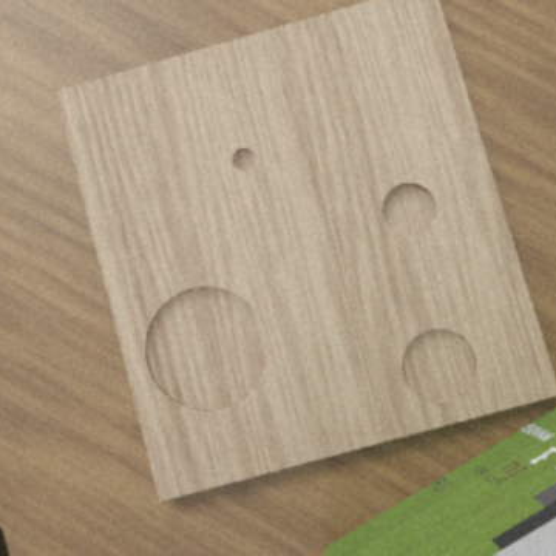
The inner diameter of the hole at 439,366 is 27 mm.
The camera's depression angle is 86°.
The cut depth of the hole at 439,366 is 3 mm.
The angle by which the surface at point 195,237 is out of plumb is 90°.
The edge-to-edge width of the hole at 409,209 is 20 mm.
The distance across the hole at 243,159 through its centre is 9 mm.
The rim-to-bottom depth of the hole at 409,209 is 4 mm.
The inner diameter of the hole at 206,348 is 46 mm.
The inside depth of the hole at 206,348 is 3 mm.
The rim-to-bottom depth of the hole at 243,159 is 3 mm.
